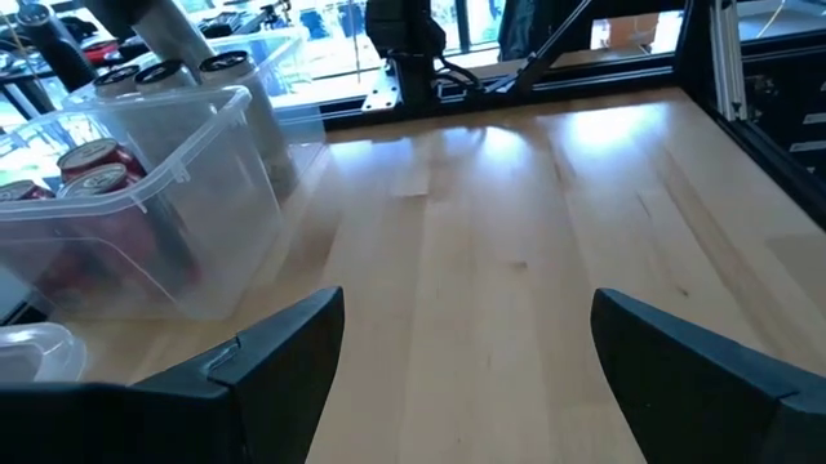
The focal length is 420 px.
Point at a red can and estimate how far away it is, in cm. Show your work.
Pixel: (101, 152)
Edges: (57, 162), (133, 157)
Apparent size = sqrt((133 - 57)**2 + (162 - 157)**2) = 76 px
True size ~ 6.8 cm
Depth = focal length * true size / apparent size = 420 * 6.8 / 76 = 37.6 cm
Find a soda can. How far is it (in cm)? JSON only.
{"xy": [145, 230], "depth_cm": 29.5}
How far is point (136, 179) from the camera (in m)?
0.358
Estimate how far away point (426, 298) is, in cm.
35.1
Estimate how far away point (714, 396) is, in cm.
6.5
